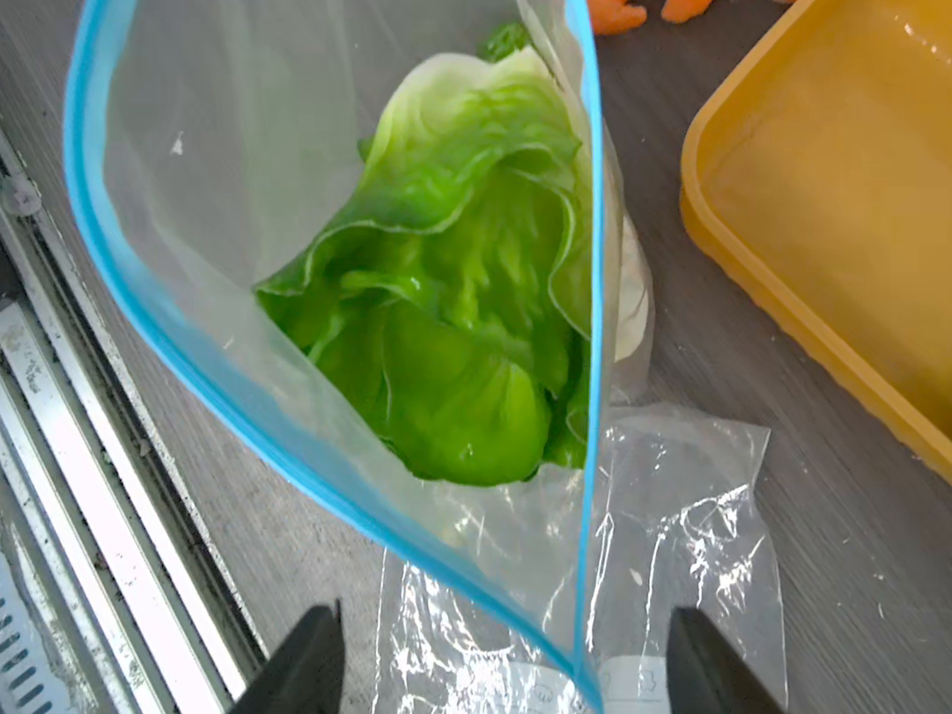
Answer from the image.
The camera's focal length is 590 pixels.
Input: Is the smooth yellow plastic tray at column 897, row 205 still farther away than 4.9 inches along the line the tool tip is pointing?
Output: yep
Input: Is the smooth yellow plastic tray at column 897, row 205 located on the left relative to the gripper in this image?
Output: nope
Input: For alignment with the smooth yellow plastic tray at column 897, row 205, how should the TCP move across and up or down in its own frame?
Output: right by 9.6 inches / down by 1.3 inches
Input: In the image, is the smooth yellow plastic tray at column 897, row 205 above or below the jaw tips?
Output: above
